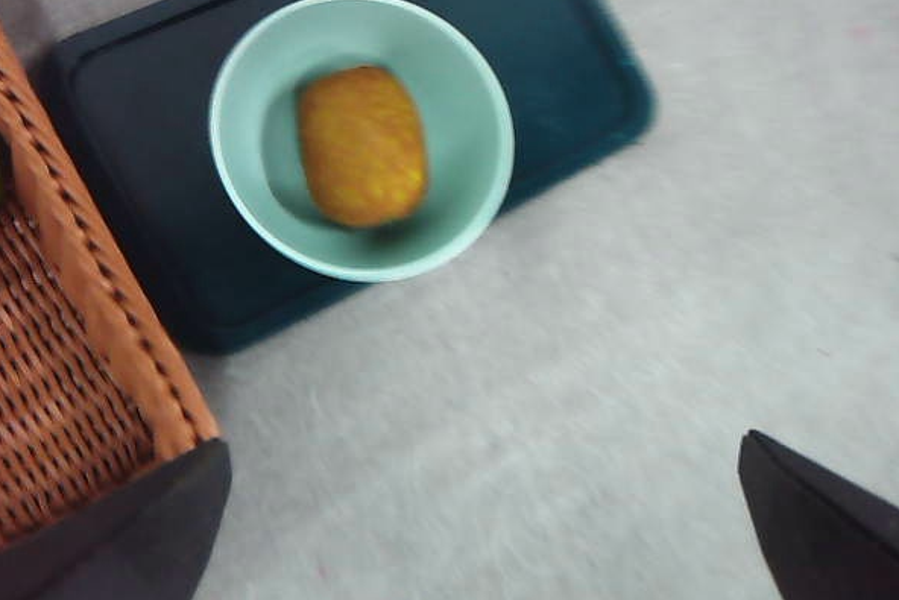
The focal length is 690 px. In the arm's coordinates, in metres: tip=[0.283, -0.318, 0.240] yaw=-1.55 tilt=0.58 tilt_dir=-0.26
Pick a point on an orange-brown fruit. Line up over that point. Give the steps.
Orange-brown fruit: at (363, 146)
Going straight down, the gripper lands at: (413, 438)
Offset right in the image ≈ -0.026 m
Offset up in the image ≈ 0.125 m
Image right, in the arm's axes = (cos(yaw), sin(yaw)) = (cos(-1.55), sin(-1.55)) = (0.021, -1.000)
Image up, in the arm's axes = (-sin(yaw), cos(yaw)) = (1.000, 0.021)
Move = offset right · image right + offset up · image up = -0.026 · (0.021, -1.000) + 0.125 · (1.000, 0.021) = (0.124, 0.029) m
Goal = tip + move = (0.283, -0.318) + (0.124, 0.029) = (0.407, -0.289) m
Distance to move = √(0.124² + 0.029²) = 0.127 m
Lined up already (within 0.02 m)? 0.127 ≥ 0.02, so no
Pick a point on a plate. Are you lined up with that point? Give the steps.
Plate: at (583, 60)
Going straight down, the gripper lands at: (413, 438)
Offset right in the image ≈ 0.089 m
Offset up in the image ≈ 0.199 m
Image right, in the arm's axes = (cos(yaw), sin(yaw)) = (cos(-1.55), sin(-1.55)) = (0.021, -1.000)
Image up, in the arm's axes = (-sin(yaw), cos(yaw)) = (1.000, 0.021)
Move = offset right · image right + offset up · image up = 0.089 · (0.021, -1.000) + 0.199 · (1.000, 0.021) = (0.201, -0.085) m
Goal = tip + move = (0.283, -0.318) + (0.201, -0.085) = (0.484, -0.403) m
Distance to move = √(0.201² + (-0.085)²) = 0.218 m
Lined up (within 0.02 m)? 0.218 ≥ 0.02, so no
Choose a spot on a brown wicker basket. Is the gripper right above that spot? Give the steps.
Brown wicker basket: at (82, 333)
Going straight down, the gripper lands at: (413, 438)
Offset right in the image ≈ -0.143 m
Offset up in the image ≈ 0.047 m
Image right, in the arm's axes = (cos(yaw), sin(yaw)) = (cos(-1.55), sin(-1.55)) = (0.021, -1.000)
Image up, in the arm's axes = (-sin(yaw), cos(yaw)) = (1.000, 0.021)
Move = offset right · image right + offset up · image up = -0.143 · (0.021, -1.000) + 0.047 · (1.000, 0.021) = (0.044, 0.144) m
Goal = tip + move = (0.283, -0.318) + (0.044, 0.144) = (0.327, -0.174) m
Distance to move = √(0.044² + 0.144²) = 0.151 m
Lined up (within 0.02 m)? 0.151 ≥ 0.02, so no
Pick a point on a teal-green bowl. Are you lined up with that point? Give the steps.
Teal-green bowl: at (482, 128)
Going straight down, the gripper lands at: (413, 438)
Offset right in the image ≈ 0.027 m
Offset up in the image ≈ 0.137 m
Image right, in the arm's axes = (cos(yaw), sin(yaw)) = (cos(-1.55), sin(-1.55)) = (0.021, -1.000)
Image up, in the arm's axes = (-sin(yaw), cos(yaw)) = (1.000, 0.021)
Move = offset right · image right + offset up · image up = 0.027 · (0.021, -1.000) + 0.137 · (1.000, 0.021) = (0.138, -0.024) m
Goal = tip + move = (0.283, -0.318) + (0.138, -0.024) = (0.421, -0.342) m
Distance to move = √(0.138² + (-0.024)²) = 0.140 m
Lined up (within 0.02 m)? 0.140 ≥ 0.02, so no
